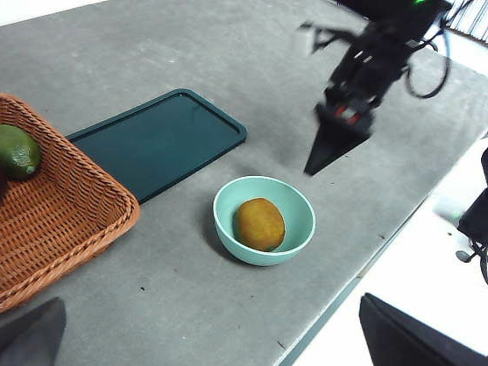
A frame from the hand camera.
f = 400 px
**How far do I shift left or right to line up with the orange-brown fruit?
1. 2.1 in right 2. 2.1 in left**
1

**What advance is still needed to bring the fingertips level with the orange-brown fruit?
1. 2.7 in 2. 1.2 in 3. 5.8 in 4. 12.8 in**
4

